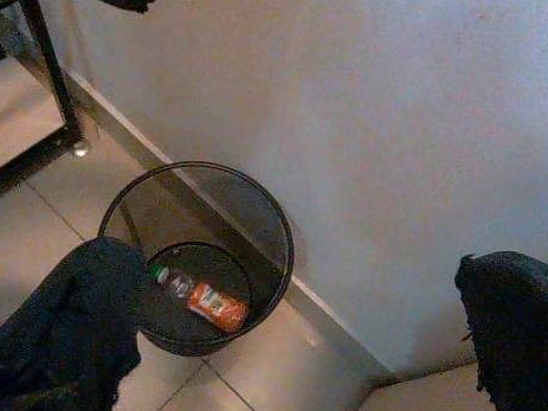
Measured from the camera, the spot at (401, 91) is 0.406 metres away.
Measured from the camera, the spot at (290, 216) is 0.687 metres away.
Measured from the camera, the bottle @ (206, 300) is 0.783 metres away.
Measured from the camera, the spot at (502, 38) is 0.319 metres away.
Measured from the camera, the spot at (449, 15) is 0.336 metres away.
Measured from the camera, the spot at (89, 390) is 0.070 metres away.
